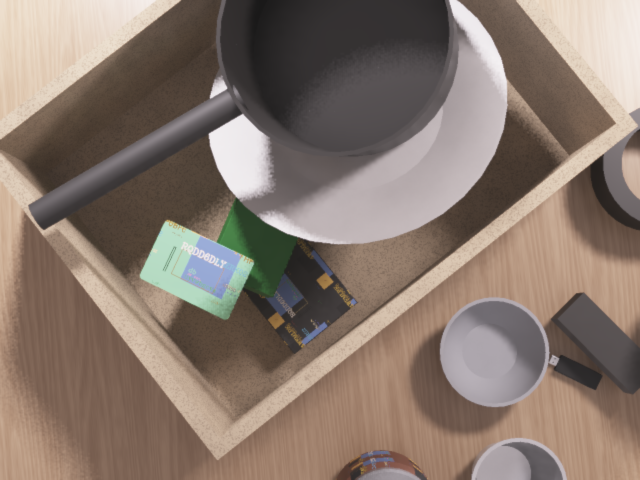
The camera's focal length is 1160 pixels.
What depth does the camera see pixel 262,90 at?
Depth: 92.1 centimeters.
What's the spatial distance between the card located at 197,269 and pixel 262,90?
Estimated: 15.9 centimeters.
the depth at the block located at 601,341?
Somewhere near 99.6 centimeters.
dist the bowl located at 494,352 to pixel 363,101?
That's roughly 26.6 centimeters.
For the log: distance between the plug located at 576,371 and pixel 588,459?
I get 7.8 centimeters.
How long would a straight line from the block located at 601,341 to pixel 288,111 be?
Roughly 33.6 centimeters in a straight line.
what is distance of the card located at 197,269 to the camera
Somewhere near 96.1 centimeters.
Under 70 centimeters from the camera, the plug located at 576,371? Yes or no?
No
